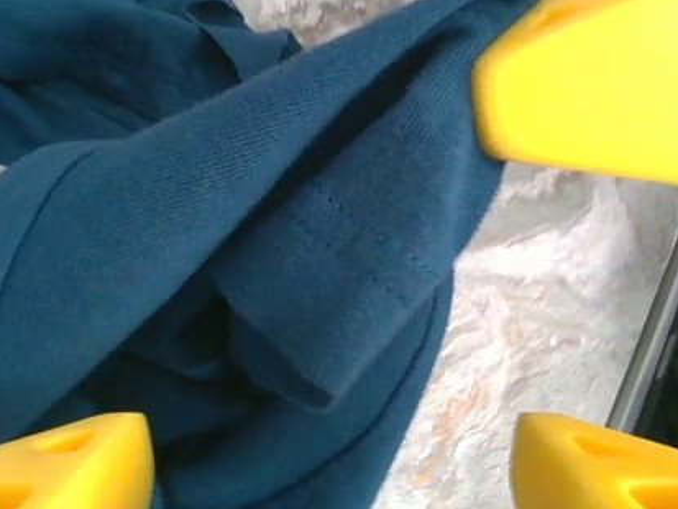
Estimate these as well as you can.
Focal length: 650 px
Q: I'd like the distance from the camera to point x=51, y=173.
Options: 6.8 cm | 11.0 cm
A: 11.0 cm
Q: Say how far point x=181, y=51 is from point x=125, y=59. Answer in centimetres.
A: 3.1 cm
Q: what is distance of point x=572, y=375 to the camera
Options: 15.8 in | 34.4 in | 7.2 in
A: 15.8 in
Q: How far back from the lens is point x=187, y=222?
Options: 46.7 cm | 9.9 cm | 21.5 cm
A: 9.9 cm
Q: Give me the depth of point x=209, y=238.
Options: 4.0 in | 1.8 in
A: 4.0 in
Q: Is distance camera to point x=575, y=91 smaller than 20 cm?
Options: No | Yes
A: Yes
